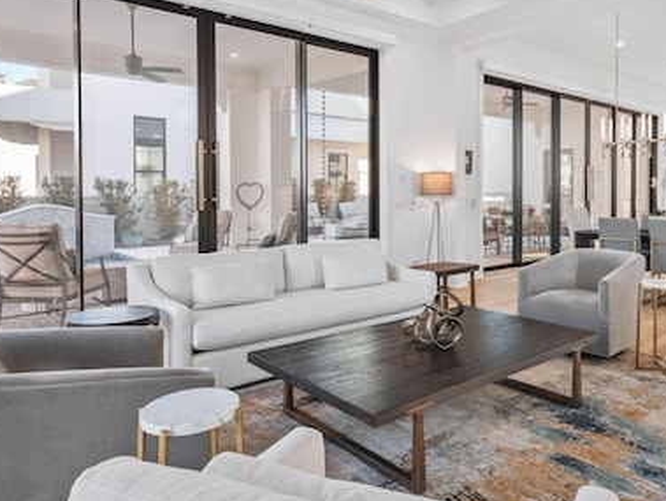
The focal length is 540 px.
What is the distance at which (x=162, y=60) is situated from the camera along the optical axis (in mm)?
4894

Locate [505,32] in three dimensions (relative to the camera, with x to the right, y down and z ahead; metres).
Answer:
(1.89, -2.41, 5.60)

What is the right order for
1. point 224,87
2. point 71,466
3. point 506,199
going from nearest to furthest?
point 71,466
point 224,87
point 506,199

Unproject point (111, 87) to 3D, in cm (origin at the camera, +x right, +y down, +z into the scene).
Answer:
(-176, -134, 467)

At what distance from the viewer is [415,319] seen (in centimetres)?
303

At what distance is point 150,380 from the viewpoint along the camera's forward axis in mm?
2081

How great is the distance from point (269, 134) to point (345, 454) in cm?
365

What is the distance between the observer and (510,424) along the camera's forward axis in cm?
278

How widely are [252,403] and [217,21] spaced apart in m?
3.48

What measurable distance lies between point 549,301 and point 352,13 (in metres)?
3.61

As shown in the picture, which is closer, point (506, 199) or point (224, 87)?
point (224, 87)

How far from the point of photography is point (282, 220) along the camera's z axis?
5.71 metres

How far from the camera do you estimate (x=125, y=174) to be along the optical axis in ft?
15.7

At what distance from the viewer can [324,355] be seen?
9.22 ft

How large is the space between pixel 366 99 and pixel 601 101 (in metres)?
4.91

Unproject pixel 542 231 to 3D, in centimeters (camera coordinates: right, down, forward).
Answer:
(327, -30, 813)

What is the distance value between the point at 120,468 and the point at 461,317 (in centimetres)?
256

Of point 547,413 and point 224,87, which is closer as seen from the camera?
point 547,413

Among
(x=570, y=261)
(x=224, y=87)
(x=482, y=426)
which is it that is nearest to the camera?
(x=482, y=426)

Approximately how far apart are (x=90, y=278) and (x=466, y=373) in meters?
3.36

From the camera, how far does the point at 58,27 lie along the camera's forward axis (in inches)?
173

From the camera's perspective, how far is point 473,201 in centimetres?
691

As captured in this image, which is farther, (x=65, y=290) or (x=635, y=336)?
(x=65, y=290)
